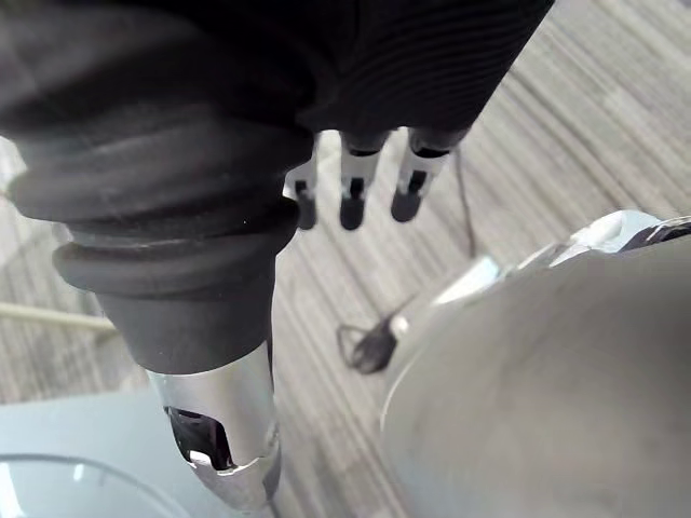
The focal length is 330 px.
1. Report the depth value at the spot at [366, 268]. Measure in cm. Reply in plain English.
Along the camera's viewing axis, the spot at [366, 268] is 66.4 centimeters out.
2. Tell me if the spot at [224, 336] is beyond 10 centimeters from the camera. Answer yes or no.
no
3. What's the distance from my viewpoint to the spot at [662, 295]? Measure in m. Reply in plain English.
The spot at [662, 295] appears at a camera distance of 0.129 meters.
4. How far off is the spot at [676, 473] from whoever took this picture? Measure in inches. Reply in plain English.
The spot at [676, 473] lies at roughly 3.8 inches from the camera.
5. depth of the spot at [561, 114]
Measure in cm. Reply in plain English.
The depth of the spot at [561, 114] is 62.1 centimeters.
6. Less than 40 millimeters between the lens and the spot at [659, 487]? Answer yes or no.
no
